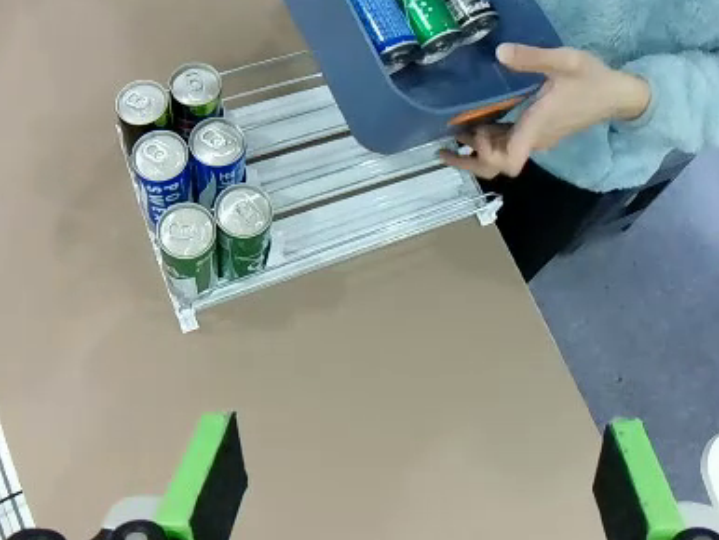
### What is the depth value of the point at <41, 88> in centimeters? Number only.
73.5

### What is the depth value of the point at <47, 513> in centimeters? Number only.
58.9

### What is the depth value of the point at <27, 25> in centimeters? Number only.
76.0

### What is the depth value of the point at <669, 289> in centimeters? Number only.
184.7

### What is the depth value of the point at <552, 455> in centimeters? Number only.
69.7

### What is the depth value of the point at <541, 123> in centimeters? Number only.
53.3

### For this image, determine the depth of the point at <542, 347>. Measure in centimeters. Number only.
73.7

